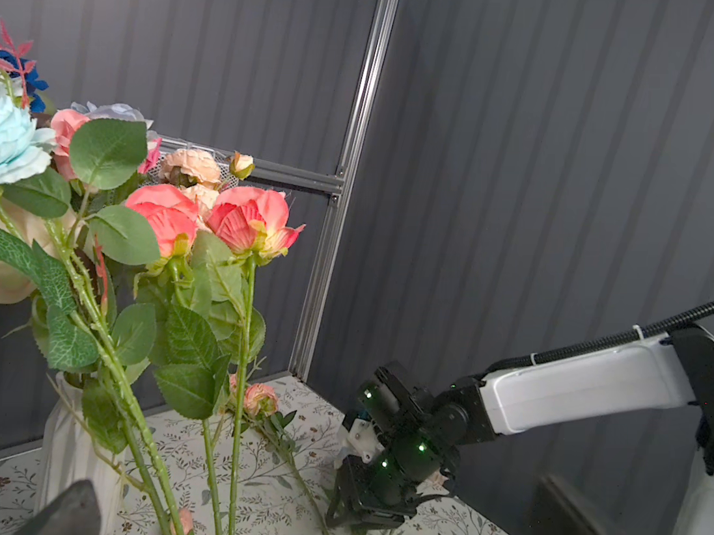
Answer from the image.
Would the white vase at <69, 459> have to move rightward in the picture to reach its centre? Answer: yes
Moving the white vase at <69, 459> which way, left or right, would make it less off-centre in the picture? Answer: right
